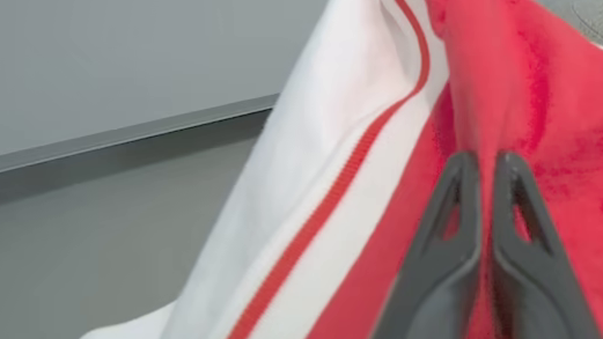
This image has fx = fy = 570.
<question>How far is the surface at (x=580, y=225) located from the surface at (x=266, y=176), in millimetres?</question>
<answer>~68 mm.</answer>
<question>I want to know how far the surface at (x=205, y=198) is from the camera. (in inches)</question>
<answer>~26.5 in.</answer>
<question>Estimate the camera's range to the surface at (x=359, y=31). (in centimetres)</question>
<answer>~14.5 cm.</answer>
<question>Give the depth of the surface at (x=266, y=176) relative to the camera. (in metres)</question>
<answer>~0.131 m.</answer>
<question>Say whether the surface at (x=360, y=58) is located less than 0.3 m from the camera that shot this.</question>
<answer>Yes.</answer>
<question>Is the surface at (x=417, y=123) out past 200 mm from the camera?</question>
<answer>No.</answer>
